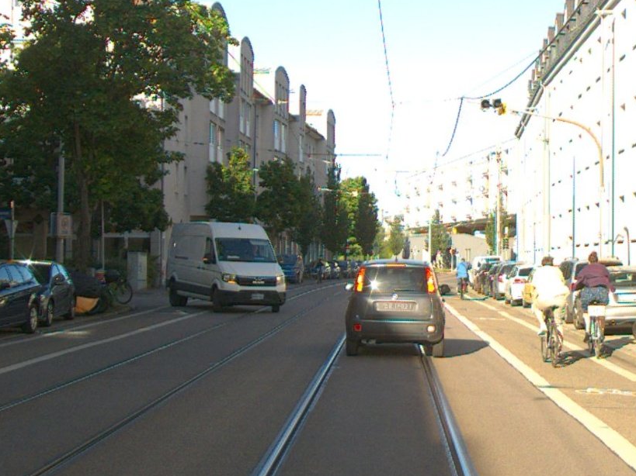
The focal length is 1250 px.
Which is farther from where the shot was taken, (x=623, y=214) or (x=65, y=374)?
(x=623, y=214)

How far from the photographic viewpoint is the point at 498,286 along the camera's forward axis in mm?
52767

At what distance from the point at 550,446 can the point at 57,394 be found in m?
6.19

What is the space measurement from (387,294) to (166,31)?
17.2 meters

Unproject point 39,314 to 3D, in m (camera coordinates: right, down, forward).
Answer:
(-6.06, 1.59, 27.93)

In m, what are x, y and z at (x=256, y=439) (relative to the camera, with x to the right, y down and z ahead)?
(-0.52, 1.65, 10.80)

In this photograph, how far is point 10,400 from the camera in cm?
1374

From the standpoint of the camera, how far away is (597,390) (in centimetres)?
1578

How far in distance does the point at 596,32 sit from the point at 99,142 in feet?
72.5

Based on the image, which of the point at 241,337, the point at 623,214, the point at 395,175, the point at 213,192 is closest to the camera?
the point at 241,337

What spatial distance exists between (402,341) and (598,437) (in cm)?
911

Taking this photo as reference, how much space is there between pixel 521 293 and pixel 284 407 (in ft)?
107

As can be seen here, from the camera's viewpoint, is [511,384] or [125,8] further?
[125,8]

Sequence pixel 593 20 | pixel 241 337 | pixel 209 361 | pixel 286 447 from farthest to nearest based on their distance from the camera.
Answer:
pixel 593 20
pixel 241 337
pixel 209 361
pixel 286 447

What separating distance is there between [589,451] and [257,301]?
86.9 feet

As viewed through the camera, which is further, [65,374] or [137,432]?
[65,374]

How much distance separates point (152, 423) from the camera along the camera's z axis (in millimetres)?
11777

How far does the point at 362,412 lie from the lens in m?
12.7

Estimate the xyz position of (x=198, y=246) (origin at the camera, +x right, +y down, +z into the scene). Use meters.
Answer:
(-3.65, 0.26, 38.87)

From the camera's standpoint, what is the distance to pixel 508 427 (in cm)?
1158

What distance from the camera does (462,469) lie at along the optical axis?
946 centimetres

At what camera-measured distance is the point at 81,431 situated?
11276 mm

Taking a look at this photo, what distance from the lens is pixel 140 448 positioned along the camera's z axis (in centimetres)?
1017
